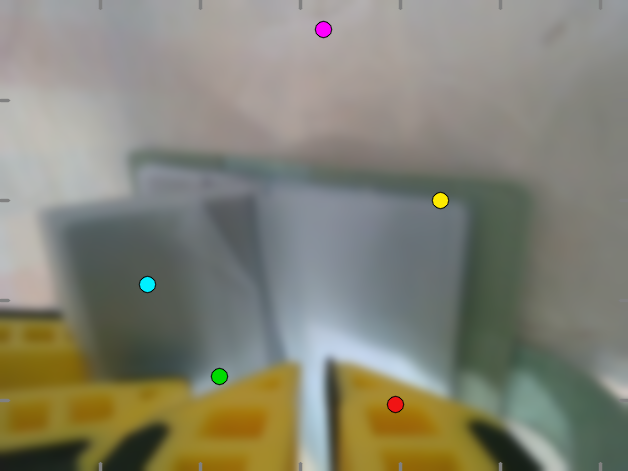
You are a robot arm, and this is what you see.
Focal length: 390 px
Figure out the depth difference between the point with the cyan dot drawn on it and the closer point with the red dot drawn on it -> 45 millimetres
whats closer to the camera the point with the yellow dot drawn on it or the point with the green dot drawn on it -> the point with the yellow dot drawn on it
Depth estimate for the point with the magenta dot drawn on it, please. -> 106 millimetres
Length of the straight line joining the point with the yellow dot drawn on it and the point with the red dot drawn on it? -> 51 millimetres
